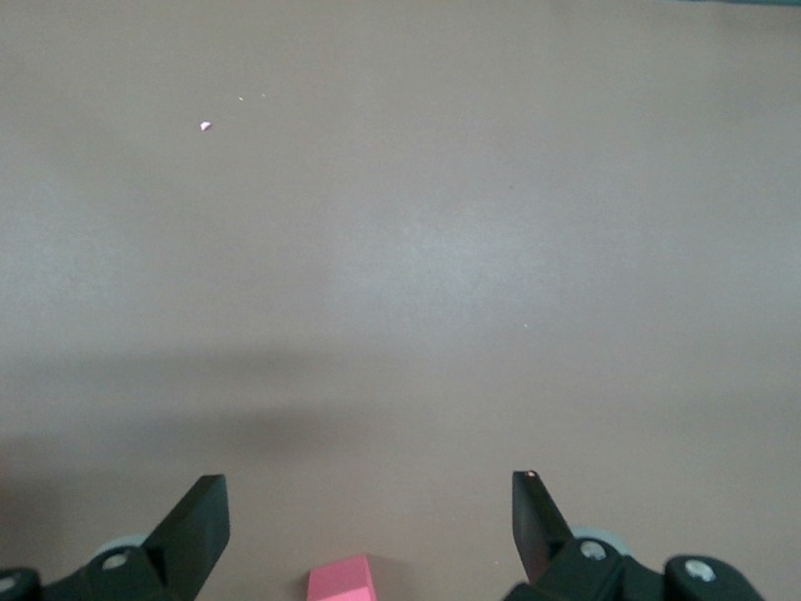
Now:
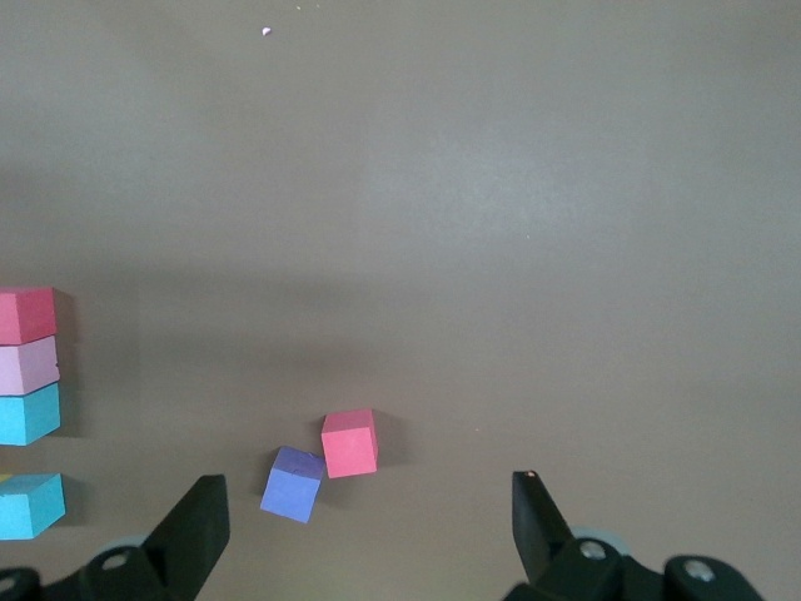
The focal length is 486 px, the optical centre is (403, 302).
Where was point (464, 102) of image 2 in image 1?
[437, 184]
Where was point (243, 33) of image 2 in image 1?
[179, 129]
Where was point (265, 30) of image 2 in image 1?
[205, 125]
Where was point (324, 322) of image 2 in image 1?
[298, 453]
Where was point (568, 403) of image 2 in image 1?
[598, 514]
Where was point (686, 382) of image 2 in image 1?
[725, 470]
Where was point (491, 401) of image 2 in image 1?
[508, 524]
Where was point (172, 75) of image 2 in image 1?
[95, 182]
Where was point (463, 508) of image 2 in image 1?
out of view
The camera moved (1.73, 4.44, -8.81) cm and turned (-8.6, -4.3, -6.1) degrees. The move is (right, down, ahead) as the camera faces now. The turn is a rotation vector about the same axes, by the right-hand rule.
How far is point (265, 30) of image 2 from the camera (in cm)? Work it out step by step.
Match in image 1: (205, 125)
Lens distortion: small
Without the rotation = (205, 125) rotated by (8.6, 4.3, 6.1) degrees = (258, 24)
Shift in x = 258 - 265 = -7 px, too small to triangulate
Depth by eye ~ 56.4 cm
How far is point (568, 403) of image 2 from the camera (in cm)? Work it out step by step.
Match in image 1: (598, 514)
Lens distortion: small
Without the rotation = (598, 514) rotated by (8.6, 4.3, 6.1) degrees = (610, 458)
Shift in y = 458 - 403 = 55 px
Pixels from centre = 458 - 302 = 156 px
Depth = (focal length * move down - pixels from centre * move ahead) / shift = (486 * 4.44 - 156 * (-8.81)) / 55 = (2157.84 - (-1374.36)) / 55 = 3532.2 / 55 = 64.2 cm
